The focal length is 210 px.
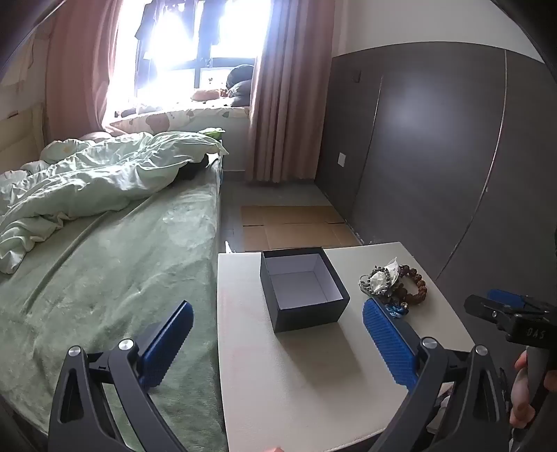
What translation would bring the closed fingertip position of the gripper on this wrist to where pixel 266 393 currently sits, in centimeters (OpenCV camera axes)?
(-1.5, 15.6, 8.3)

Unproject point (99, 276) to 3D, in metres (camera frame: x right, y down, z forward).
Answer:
(-0.355, 0.075, 0.309)

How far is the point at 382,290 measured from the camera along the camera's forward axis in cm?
34.3

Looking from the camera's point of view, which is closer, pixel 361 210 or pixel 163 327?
pixel 163 327

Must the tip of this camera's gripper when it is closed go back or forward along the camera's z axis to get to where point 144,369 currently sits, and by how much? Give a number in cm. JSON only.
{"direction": "back", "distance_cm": 7.7}

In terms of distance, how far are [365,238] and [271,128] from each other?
104.6 centimetres

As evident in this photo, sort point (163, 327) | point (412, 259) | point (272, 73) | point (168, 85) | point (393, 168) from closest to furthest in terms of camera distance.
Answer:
point (163, 327)
point (412, 259)
point (393, 168)
point (272, 73)
point (168, 85)

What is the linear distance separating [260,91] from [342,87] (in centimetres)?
59.8

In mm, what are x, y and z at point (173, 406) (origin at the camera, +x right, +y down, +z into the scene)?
(-127, 205, 176)

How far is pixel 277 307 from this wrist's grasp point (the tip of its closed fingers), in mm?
138

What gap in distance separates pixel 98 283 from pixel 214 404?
30.9cm

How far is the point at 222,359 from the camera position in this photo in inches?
9.61

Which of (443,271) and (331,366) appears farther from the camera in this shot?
(443,271)

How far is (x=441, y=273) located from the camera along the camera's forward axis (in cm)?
66.5

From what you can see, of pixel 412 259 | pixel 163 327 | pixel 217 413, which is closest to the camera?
pixel 163 327

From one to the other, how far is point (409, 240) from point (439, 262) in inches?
7.98

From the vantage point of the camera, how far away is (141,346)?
61mm

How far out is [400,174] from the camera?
34.70 inches

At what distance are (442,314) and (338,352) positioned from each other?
0.814ft

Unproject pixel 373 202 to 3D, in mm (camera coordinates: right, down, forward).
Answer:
(537, -204, 1114)

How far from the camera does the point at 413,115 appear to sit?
0.716 meters

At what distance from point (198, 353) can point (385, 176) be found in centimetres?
111.3

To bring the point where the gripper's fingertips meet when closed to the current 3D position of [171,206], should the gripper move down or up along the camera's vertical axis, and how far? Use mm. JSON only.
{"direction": "up", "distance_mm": 127}

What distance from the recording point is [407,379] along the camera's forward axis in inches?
2.18

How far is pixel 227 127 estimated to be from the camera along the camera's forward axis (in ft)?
4.985

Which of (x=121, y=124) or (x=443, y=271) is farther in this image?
(x=121, y=124)

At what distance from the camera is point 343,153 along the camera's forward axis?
54.17 inches
